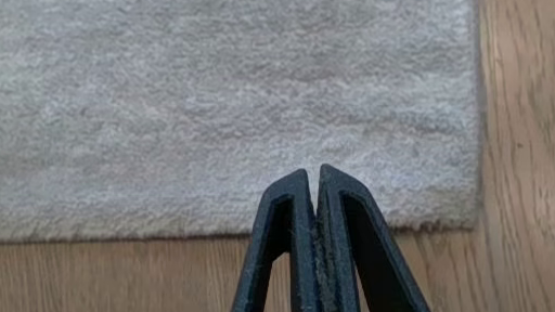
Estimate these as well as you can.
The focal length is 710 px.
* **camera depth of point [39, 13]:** 0.63 m
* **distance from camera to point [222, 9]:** 0.63 m
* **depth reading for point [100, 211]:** 0.60 m
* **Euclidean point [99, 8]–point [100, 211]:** 0.18 m
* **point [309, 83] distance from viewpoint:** 0.62 m
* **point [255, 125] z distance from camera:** 0.61 m
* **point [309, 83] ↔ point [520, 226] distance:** 0.22 m
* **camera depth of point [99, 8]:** 0.63 m
